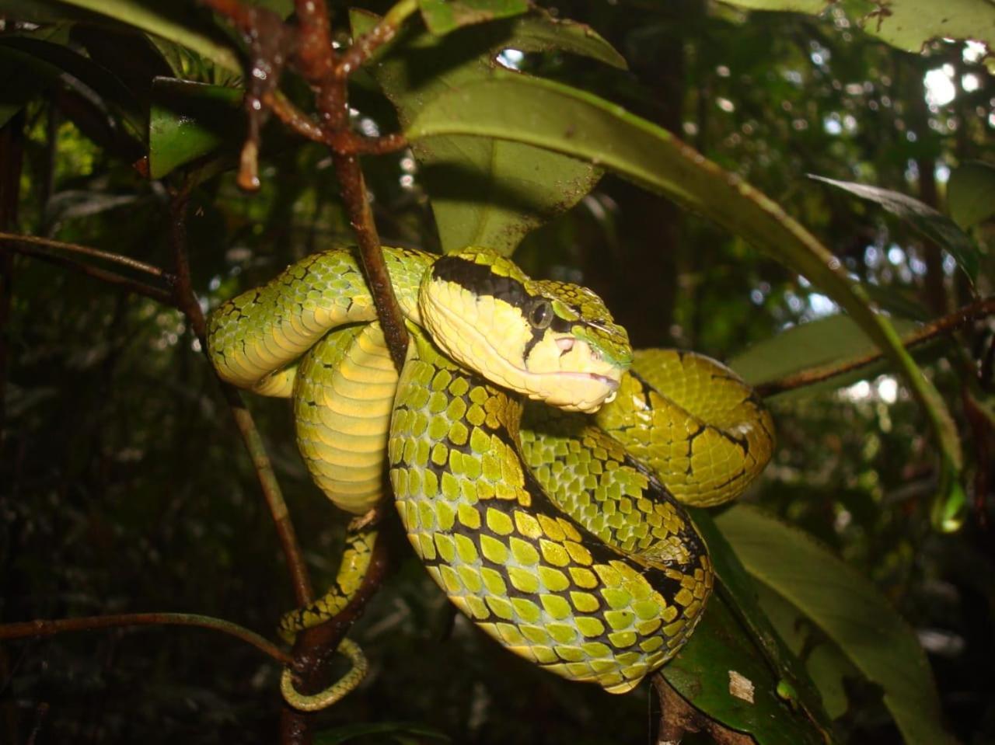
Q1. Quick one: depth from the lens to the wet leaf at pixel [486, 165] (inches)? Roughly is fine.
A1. Roughly 7in from the viewpoint.

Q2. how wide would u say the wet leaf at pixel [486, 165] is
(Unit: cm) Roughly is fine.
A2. My estimate is 4cm.

